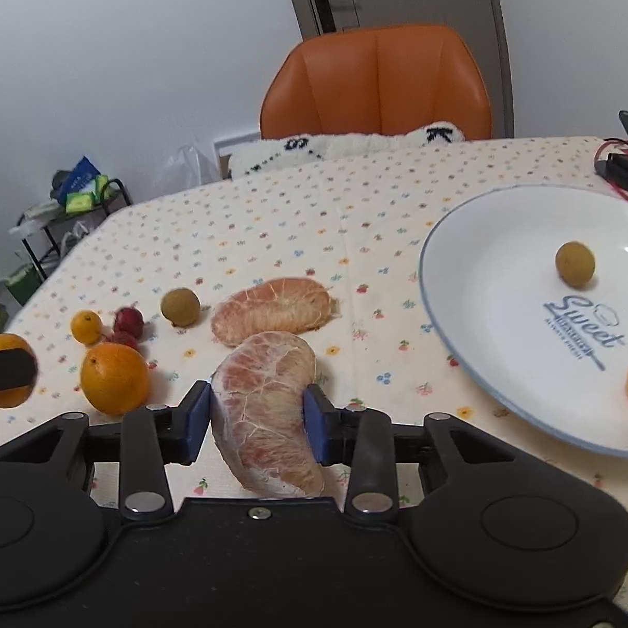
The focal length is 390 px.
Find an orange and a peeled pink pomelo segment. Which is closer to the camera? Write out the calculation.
Orange: pixel (114, 371), depth ≈ 19.7 cm
Peeled pink pomelo segment: pixel (290, 305), depth ≈ 22.6 cm
Compare the depths: 19.7 < 22.6
Closer: orange
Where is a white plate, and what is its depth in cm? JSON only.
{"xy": [495, 295], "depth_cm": 19.1}
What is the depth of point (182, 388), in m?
0.216
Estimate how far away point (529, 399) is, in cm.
14.0
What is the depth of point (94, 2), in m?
1.234
